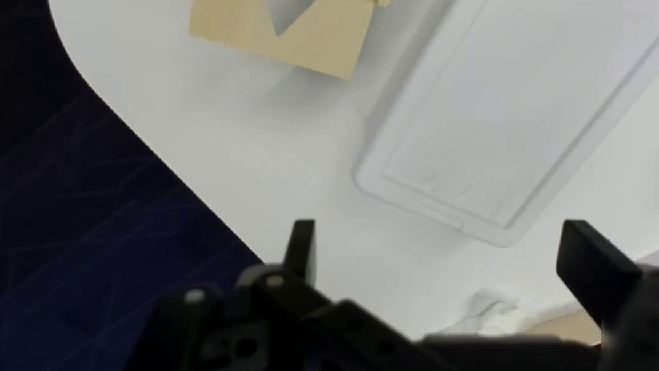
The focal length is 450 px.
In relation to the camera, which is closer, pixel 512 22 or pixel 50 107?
pixel 512 22

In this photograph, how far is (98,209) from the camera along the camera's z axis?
1616mm

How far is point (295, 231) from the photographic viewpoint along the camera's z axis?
142 millimetres

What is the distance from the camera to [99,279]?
5.784ft

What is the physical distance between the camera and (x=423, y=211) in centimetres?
47.8

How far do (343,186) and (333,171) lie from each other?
25mm

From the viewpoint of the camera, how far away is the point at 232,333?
0.369 ft

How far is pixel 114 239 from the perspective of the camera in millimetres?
1677

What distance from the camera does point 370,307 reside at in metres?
0.672

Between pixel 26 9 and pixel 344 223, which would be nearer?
pixel 344 223

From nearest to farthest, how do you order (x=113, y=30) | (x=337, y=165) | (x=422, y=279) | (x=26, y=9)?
(x=113, y=30), (x=337, y=165), (x=422, y=279), (x=26, y=9)

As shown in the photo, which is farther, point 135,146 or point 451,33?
point 135,146

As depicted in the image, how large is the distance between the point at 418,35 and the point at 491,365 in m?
0.435

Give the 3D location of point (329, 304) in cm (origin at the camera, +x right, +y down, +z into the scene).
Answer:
(0.0, 2.6, 9.8)

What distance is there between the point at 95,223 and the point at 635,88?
167.6 cm

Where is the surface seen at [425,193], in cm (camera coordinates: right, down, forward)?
(10.0, 0.8, 46.7)

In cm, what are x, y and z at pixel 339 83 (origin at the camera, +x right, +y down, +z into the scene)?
(1.2, -11.2, 49.4)

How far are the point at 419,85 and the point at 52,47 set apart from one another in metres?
1.320

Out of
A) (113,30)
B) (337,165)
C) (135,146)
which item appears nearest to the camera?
(113,30)

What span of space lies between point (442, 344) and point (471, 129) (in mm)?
366

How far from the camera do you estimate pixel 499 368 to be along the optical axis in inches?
3.39

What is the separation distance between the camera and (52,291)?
1.784m

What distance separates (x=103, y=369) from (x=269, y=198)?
188.8 centimetres
